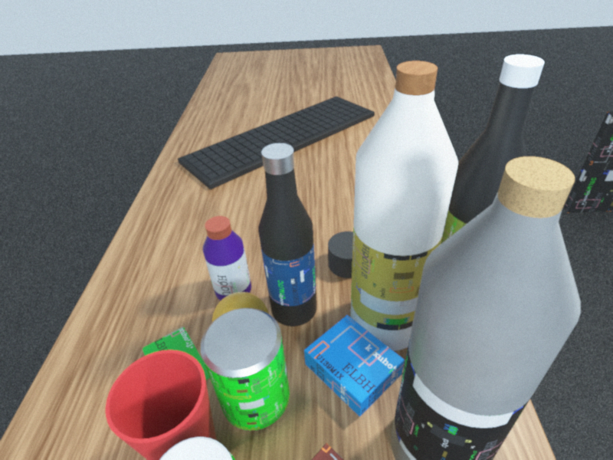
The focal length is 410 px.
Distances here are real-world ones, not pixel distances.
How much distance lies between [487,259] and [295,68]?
3.727 ft

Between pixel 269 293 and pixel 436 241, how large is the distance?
0.211 meters

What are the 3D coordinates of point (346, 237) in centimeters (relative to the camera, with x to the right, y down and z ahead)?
(5.7, 1.0, 57.8)

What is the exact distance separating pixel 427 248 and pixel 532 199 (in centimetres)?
19.4

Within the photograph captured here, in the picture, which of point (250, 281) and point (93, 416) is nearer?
point (93, 416)

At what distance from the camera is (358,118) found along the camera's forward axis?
0.920 metres

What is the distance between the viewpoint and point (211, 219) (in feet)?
1.630

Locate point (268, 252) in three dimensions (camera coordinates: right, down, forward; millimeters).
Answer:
(-41, 24, 439)

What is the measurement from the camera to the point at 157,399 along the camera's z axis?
38.5cm

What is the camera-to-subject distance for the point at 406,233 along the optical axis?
1.186ft

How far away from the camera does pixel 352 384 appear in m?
0.417

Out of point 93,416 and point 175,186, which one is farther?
point 175,186

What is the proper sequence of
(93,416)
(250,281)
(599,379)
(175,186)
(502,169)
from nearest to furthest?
(502,169) < (93,416) < (250,281) < (175,186) < (599,379)

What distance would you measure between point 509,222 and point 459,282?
4.2 cm

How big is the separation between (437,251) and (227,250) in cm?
29.9

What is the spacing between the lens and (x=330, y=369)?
43.2 cm

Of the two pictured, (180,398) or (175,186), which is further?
(175,186)

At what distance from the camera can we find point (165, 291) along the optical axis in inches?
22.34

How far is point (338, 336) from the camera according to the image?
462 mm

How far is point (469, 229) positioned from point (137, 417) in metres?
0.325

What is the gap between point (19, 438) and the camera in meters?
0.422

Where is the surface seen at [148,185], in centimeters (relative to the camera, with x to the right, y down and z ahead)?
(-29.9, -8.3, 77.4)

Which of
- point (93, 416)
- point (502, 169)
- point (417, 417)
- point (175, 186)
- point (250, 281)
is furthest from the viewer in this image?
point (175, 186)
